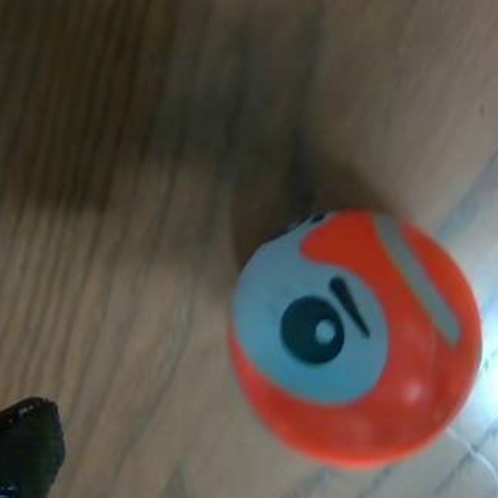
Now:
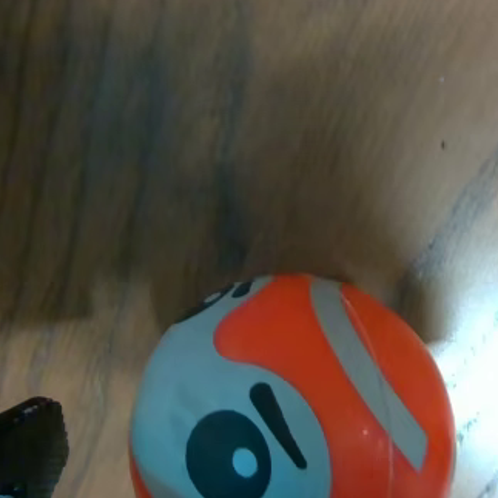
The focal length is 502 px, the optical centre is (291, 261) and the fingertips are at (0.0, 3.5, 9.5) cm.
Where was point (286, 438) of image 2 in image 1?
[356, 315]
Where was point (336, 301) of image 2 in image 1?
[393, 227]
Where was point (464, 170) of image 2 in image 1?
out of view
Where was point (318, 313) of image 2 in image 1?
[380, 237]
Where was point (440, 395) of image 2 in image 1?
[471, 302]
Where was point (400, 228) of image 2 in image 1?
[442, 181]
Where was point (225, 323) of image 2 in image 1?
[308, 238]
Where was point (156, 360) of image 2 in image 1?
[252, 266]
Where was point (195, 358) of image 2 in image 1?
[285, 262]
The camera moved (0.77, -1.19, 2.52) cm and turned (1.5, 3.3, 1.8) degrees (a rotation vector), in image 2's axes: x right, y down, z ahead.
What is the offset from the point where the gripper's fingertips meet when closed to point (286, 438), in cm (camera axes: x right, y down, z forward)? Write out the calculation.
In image 1: (356, 315)
Lens distortion: small
Without the rotation = (356, 315) rotated by (-1.5, -3.3, -1.8) degrees = (329, 326)
Shift in y = 326 − 438 = -112 px
Pixels from centre = 326 − 261 = 65 px
Depth = (focal length × move down − pixels from centre × move ahead) / shift = (502 × (-1.19) − 65 × 2.52) / (-112) = (-597.38 − 163.8) / (-112) = -761.18 / (-112) = 6.8 cm
Right of the camera = (x − centre x) × depth / focal length = (286 − 291) × 6.8 / 502 = -0.1 cm
Down from the camera = (y − centre y) × depth / focal length = (438 − 261) × 6.8 / 502 = 2.4 cm
From the fingertips = (right, down, depth) − fingertips = (-0.1, 2.4, 6.8) − (0.0, 3.5, 9.5) = (-0.1, -1.1, -2.7) cm
If I closed now, would that point be between the fingertips? no
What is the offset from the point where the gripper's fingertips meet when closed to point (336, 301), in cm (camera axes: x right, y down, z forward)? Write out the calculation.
In image 1: (393, 227)
Lens distortion: small
Without the rotation = (393, 227) rotated by (-1.5, -3.3, -1.8) degrees = (362, 238)
Shift in y = 238 − 301 = -63 px
Pixels from centre = 238 − 261 = -23 px
Depth = (focal length × move down − pixels from centre × move ahead) / shift = (502 × (-1.19) − (-23) × 2.52) / (-63) = (-597.38 − (-57.96)) / (-63) = -539.42 / (-63) = 8.6 cm
Right of the camera = (x − centre x) × depth / focal length = (336 − 291) × 8.6 / 502 = 0.8 cm
Down from the camera = (y − centre y) × depth / focal length = (301 − 261) × 8.6 / 502 = 0.7 cm
From the fingertips = (right, down, depth) − fingertips = (0.8, 0.7, 8.6) − (0.0, 3.5, 9.5) = (0.8, -2.8, -0.9) cm
If I closed now, would that point be between the fingertips? no
